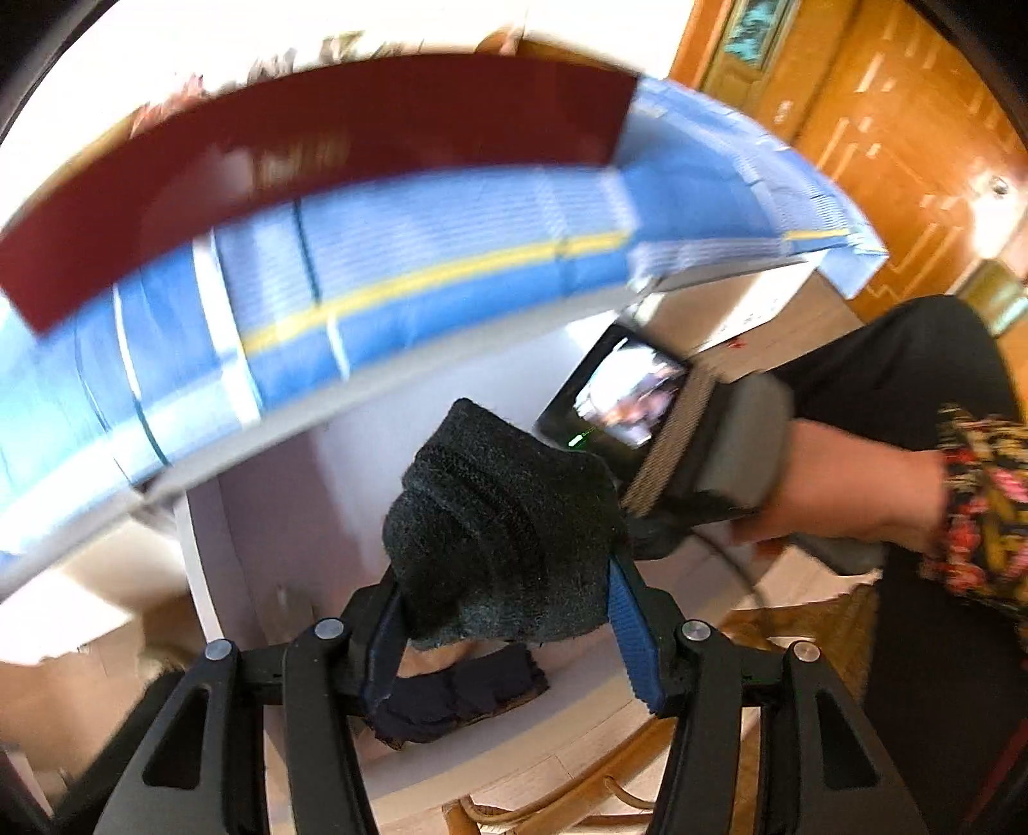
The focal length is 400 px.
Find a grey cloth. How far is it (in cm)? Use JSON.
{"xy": [501, 528], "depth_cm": 10.1}
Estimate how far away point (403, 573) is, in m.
0.09
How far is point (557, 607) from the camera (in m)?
0.10
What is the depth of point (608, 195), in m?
0.18
